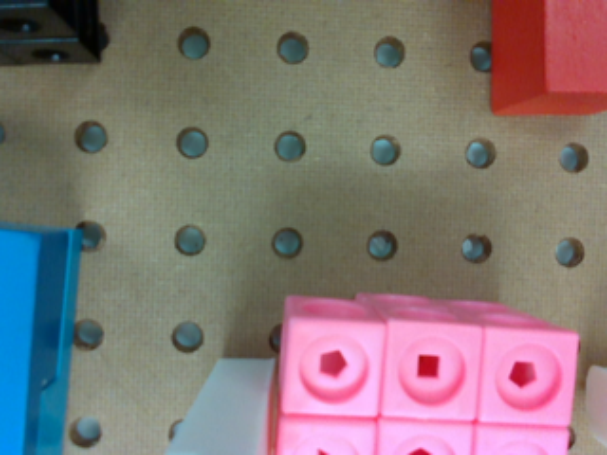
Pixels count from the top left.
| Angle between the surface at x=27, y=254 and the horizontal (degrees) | 8 degrees |
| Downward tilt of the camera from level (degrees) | 86 degrees |
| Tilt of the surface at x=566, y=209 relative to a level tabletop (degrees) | 0 degrees |
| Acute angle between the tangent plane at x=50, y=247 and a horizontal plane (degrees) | 88 degrees |
